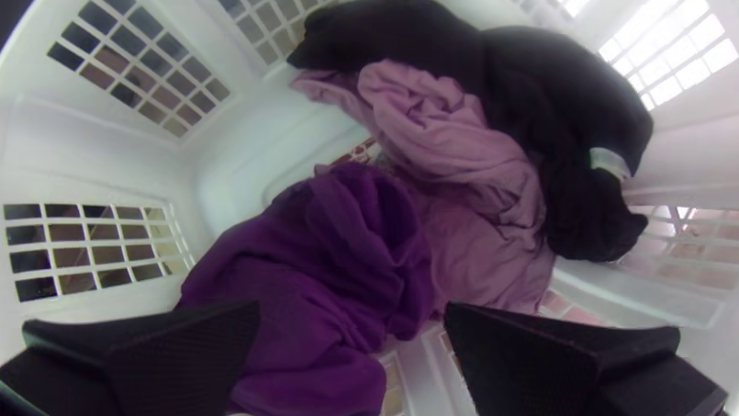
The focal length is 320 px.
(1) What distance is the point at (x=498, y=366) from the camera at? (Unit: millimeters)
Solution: About 73 mm from the camera.
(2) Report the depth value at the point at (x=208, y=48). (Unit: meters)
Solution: Estimated at 0.238 m.
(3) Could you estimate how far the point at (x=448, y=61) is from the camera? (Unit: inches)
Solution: The camera is 9.9 in from the point at (x=448, y=61).
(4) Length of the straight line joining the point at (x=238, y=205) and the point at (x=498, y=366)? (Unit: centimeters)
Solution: Close to 31.1 cm.
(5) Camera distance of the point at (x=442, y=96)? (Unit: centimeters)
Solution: The depth is 25.1 cm.
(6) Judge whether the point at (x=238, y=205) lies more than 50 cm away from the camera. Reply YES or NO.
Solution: NO
